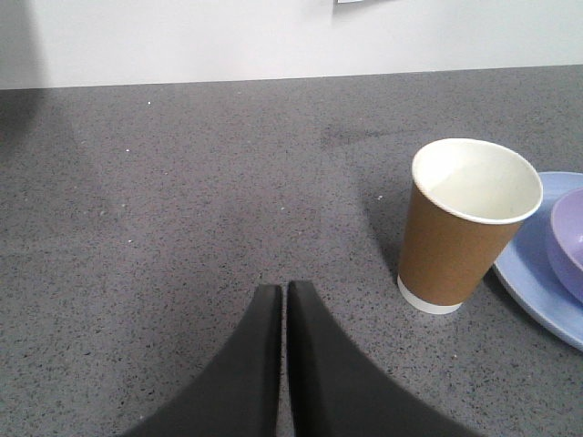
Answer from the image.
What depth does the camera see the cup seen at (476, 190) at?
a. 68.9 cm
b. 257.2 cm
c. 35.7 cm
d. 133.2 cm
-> c.
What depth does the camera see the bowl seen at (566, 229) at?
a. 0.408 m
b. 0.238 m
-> a.
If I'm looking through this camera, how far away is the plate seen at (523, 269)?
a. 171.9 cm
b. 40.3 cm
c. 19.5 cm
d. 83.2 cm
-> b.
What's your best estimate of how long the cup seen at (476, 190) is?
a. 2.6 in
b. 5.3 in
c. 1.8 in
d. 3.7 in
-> b.
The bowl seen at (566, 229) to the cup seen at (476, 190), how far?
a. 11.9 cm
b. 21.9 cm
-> a.
